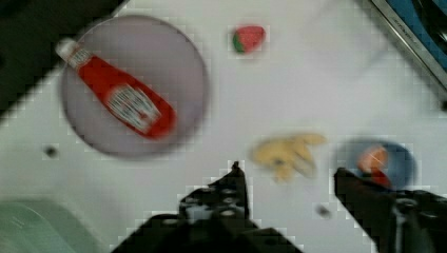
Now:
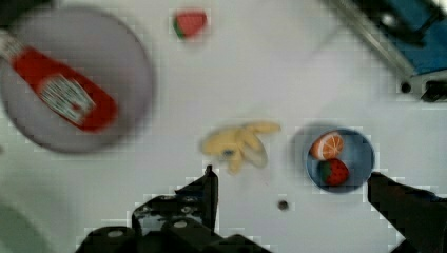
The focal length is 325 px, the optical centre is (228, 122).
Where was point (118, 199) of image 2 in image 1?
[56, 164]
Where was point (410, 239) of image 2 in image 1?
on the gripper
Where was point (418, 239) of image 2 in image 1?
on the gripper
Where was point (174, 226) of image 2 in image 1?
on the gripper
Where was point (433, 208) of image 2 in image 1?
on the gripper
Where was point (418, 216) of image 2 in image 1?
on the gripper
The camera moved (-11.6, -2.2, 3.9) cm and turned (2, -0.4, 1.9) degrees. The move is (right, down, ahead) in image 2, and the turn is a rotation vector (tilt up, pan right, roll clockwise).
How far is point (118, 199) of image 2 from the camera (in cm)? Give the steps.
Match in image 1: (56, 164)
Lens distortion: small
With the camera's turn undone = (56, 164) rotated by (-2, 0.4, -1.9) degrees = (60, 181)
Shift in x = 60 - 118 = -58 px
Pixels from centre = 60 - 228 = -168 px
Depth = (focal length * move right - pixels from centre * move ahead) / shift = (325 * (-11.6) - (-168) * 3.9) / (-58) = (-3770 - (-655.2)) / (-58) = -3114.8 / (-58) = 53.7 cm
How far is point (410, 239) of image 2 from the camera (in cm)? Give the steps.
Match in image 1: it moves with the camera, so can't triangulate
Depth: about 13.2 cm
